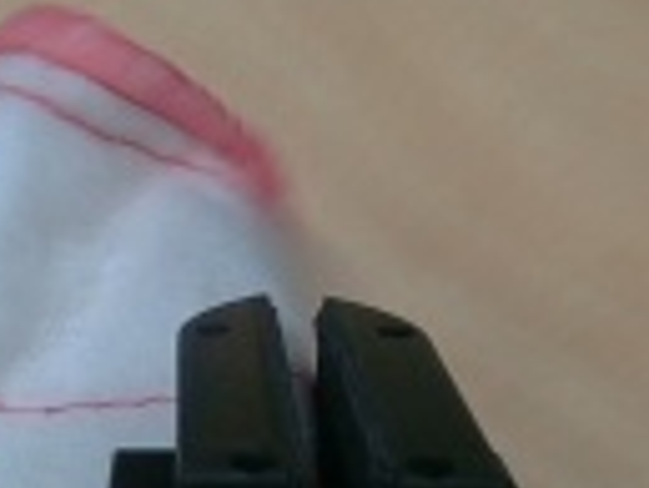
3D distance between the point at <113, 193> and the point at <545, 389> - 6 cm.
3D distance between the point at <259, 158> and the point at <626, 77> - 6 cm.
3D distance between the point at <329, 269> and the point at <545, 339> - 3 cm.
